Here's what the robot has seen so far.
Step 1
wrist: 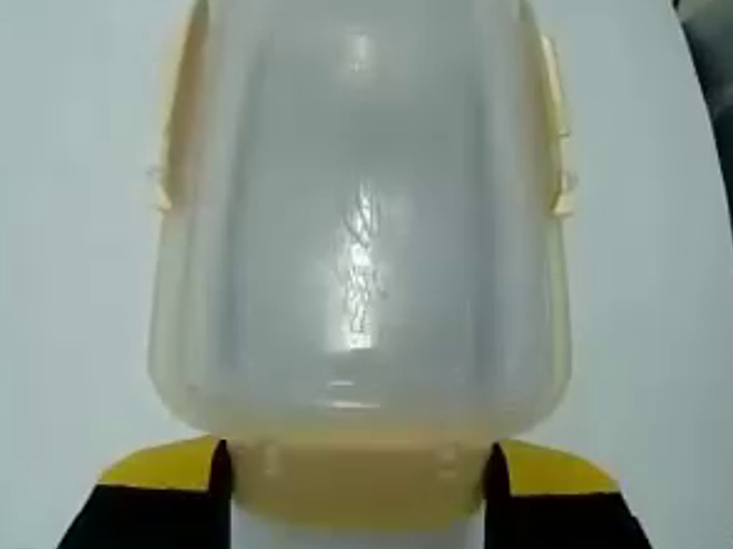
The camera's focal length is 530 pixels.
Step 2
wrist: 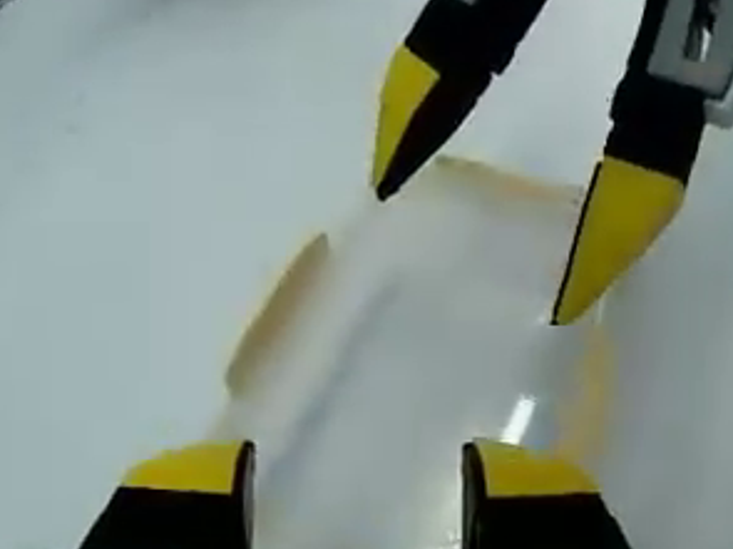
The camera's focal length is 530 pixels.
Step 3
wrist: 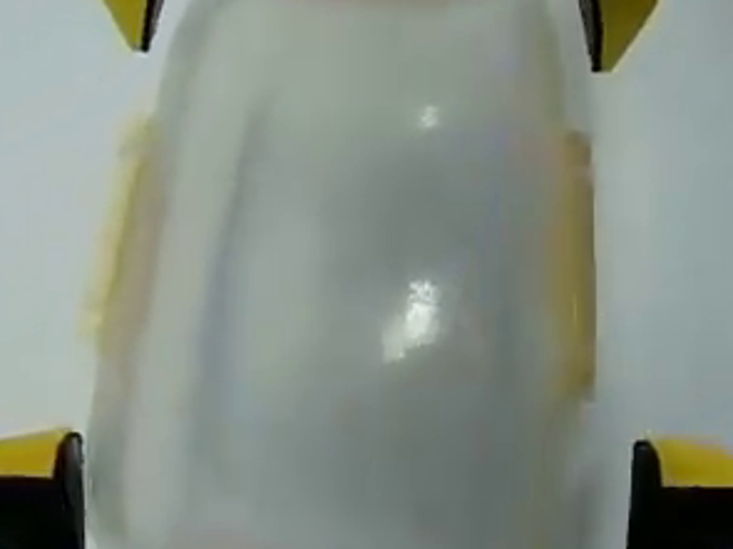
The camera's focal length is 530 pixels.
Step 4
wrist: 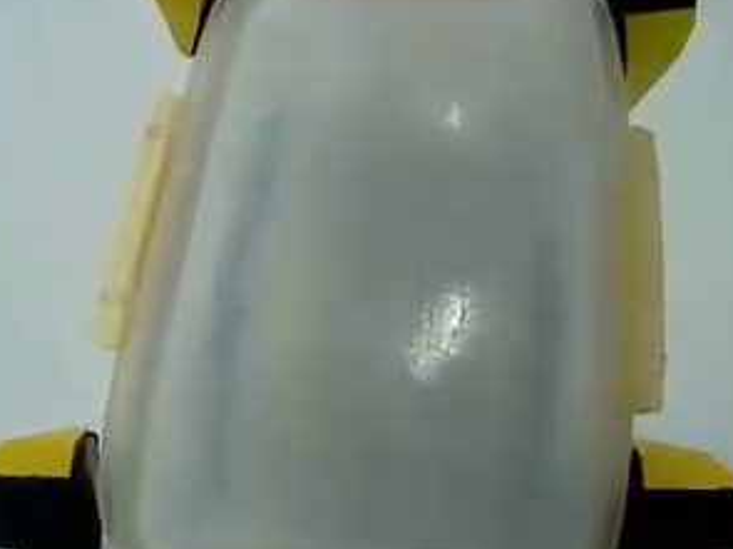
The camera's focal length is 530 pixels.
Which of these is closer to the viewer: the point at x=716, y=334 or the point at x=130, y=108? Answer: point at x=716, y=334
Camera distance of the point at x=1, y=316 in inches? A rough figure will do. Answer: 7
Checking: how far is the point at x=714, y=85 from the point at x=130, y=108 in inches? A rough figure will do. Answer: 10
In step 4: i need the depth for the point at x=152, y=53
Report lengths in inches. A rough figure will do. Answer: 8
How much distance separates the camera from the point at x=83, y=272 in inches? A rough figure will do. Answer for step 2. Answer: 12
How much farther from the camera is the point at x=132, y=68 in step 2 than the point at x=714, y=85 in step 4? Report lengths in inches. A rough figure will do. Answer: 10
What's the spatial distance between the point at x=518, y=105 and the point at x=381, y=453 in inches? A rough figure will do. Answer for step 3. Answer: 5
